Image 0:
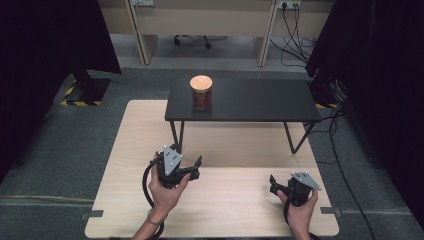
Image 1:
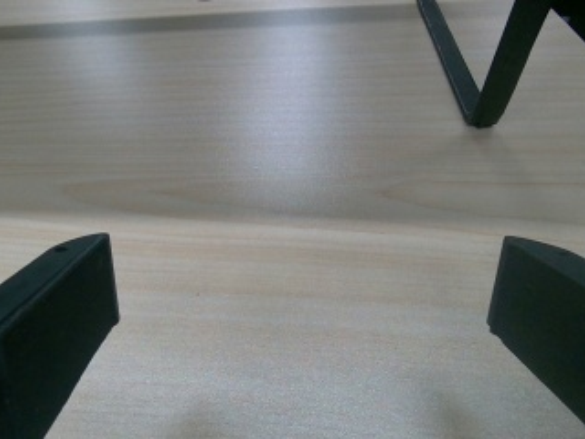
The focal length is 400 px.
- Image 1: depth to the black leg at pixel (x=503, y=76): 23 cm
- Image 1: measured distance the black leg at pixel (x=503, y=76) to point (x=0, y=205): 30 cm
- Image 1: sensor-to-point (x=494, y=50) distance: 32 cm
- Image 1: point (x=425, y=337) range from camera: 17 cm
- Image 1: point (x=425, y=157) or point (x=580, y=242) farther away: point (x=425, y=157)
